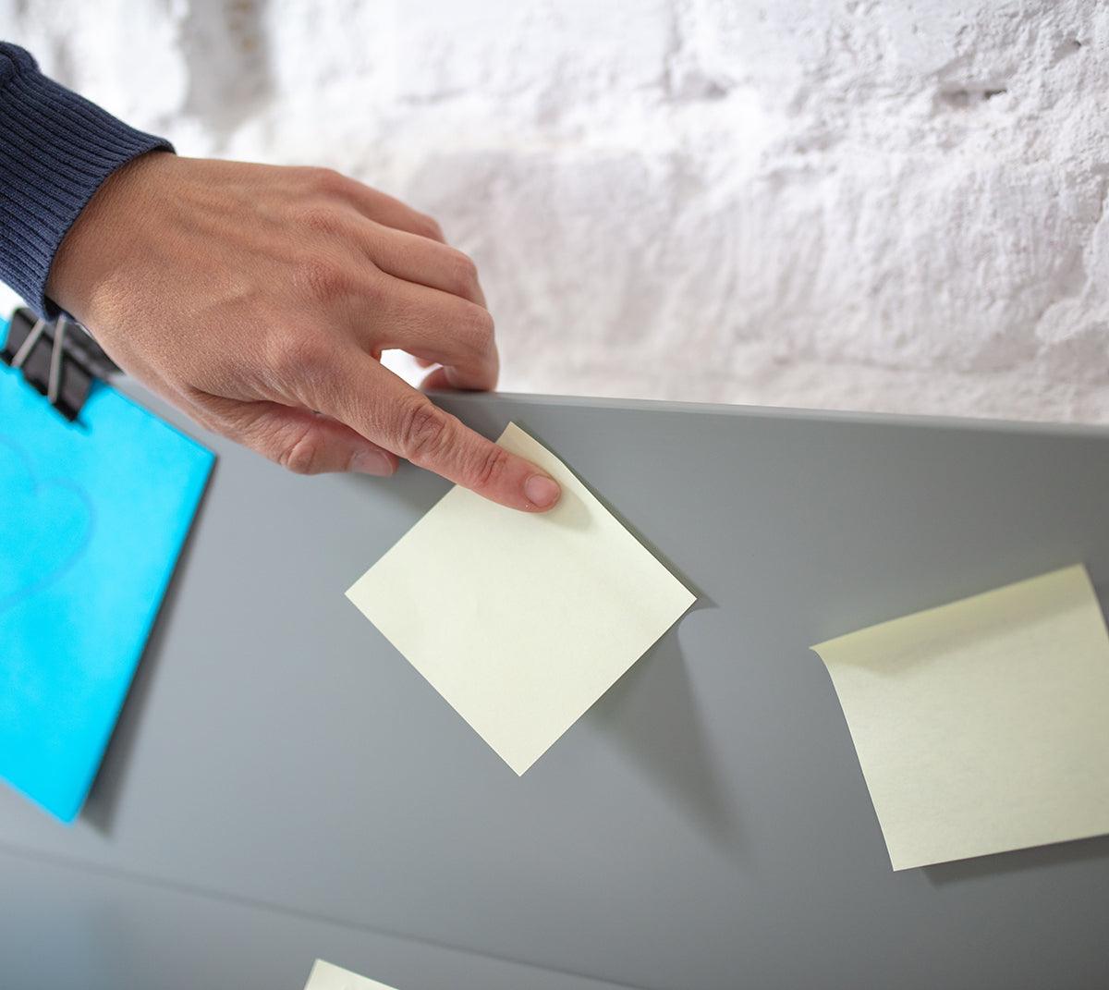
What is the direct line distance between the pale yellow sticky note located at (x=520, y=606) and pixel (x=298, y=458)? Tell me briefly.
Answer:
Somewhere around 8 centimetres.
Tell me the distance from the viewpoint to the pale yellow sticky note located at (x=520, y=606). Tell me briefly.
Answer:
39 centimetres, roughly.
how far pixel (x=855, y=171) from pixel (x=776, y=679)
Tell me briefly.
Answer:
approx 18 centimetres
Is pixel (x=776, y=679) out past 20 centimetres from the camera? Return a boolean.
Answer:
true
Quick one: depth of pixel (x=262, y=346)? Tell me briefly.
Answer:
Approximately 40 centimetres.
